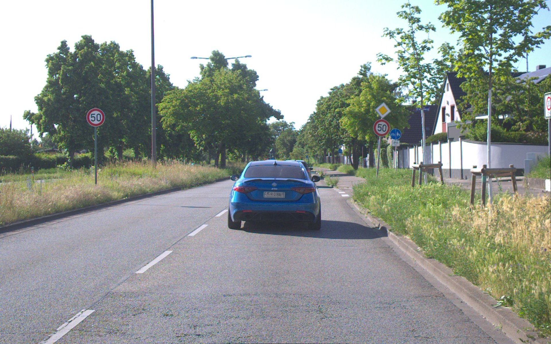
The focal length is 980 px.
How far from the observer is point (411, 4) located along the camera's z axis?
25.4 meters

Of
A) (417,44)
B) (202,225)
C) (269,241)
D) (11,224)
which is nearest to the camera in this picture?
(269,241)

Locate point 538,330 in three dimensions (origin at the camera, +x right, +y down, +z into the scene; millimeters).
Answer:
(2210, 1348, 8209)

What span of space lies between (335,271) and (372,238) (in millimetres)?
5653

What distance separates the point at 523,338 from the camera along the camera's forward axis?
8076mm

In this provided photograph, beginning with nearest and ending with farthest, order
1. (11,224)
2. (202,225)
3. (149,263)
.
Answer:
(149,263), (11,224), (202,225)

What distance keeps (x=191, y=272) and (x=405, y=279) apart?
2.75 m

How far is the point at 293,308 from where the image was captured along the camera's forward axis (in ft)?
32.7

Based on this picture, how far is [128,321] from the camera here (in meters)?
9.08

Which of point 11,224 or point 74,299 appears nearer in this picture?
point 74,299

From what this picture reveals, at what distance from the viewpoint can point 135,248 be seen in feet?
52.1

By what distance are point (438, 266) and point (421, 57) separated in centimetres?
1389

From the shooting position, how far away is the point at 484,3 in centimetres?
1715

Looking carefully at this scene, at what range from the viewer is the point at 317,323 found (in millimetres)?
9101

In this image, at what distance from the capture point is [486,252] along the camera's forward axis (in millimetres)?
11495

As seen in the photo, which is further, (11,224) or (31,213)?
(31,213)

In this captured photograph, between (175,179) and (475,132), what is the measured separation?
16796mm

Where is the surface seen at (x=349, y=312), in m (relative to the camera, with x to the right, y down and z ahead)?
(0.76, 1.42, 9.82)

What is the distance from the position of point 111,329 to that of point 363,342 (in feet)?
7.28

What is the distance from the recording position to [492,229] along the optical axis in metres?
13.5

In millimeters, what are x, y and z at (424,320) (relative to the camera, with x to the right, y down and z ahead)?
(1423, 1430, 9311)

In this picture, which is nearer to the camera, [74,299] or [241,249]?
[74,299]

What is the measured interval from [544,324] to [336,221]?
49.8 ft
